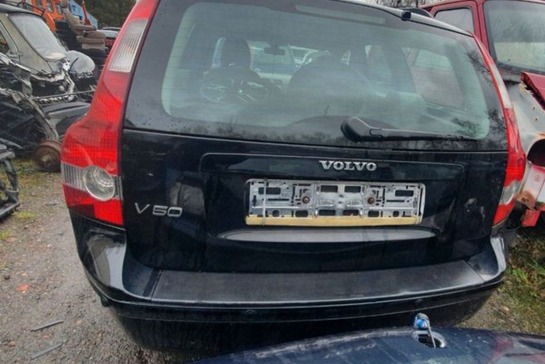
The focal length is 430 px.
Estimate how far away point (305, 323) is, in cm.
139.7
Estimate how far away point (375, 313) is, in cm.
145.5
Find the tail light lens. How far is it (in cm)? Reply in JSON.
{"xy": [104, 125], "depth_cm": 130.9}
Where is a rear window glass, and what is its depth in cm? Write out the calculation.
Pixel: (307, 71)
Edges: (140, 61), (490, 84)
Span in the image = √((490 - 140)² + (84 - 61)²) = 351 px
Physical span ≈ 121.7 cm
Depth = focal length × physical span / span in the image = 430 × 121.7 / 351 = 149.1 cm
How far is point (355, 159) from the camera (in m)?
1.412
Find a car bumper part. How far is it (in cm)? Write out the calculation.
Pixel: (282, 289)
Edges: (92, 285), (492, 289)
Span in the image = √((492 - 92)² + (289 - 285)²) = 400 px
Physical span ≈ 128.6 cm
Depth = focal length × physical span / span in the image = 430 × 128.6 / 400 = 138.2 cm
